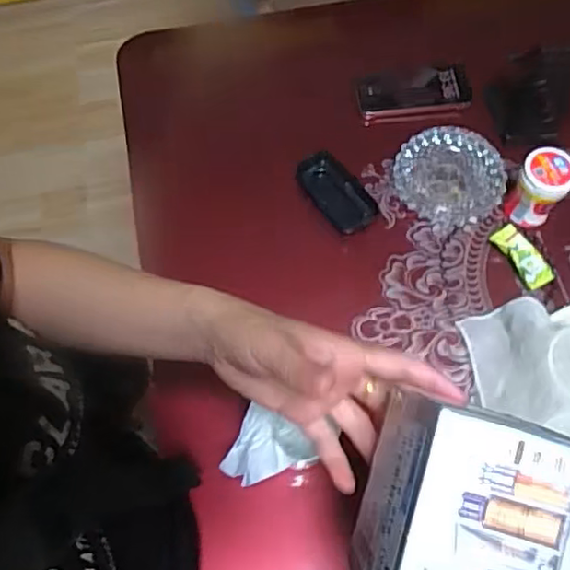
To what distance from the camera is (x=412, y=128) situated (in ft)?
2.44

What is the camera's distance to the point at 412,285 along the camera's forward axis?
67.0cm

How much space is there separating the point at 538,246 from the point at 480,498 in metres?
0.52

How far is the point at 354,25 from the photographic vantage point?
0.90m

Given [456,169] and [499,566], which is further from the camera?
[456,169]

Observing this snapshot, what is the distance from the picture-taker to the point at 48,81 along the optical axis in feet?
5.83

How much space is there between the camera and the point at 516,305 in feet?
2.03

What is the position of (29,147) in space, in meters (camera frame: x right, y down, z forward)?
(-0.737, -0.395, 1.734)

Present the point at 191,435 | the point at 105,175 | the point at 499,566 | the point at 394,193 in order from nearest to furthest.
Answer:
1. the point at 499,566
2. the point at 191,435
3. the point at 394,193
4. the point at 105,175

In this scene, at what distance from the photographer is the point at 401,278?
0.67 m

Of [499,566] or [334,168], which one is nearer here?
[499,566]

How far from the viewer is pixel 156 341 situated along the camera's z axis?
1.262 ft

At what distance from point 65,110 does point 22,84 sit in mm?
160

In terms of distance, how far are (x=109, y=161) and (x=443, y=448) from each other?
1.61 m

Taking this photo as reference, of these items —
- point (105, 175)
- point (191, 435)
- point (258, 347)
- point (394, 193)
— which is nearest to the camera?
point (258, 347)

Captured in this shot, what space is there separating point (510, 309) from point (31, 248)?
45.8 cm

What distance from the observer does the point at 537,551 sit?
23.4 centimetres

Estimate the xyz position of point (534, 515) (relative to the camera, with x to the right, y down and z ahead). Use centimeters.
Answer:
(9.8, 9.1, 23.5)

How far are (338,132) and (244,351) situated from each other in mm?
498

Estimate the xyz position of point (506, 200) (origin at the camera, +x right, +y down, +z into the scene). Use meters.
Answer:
(0.259, -0.099, 0.695)

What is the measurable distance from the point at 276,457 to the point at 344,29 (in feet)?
2.19

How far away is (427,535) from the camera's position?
0.771ft
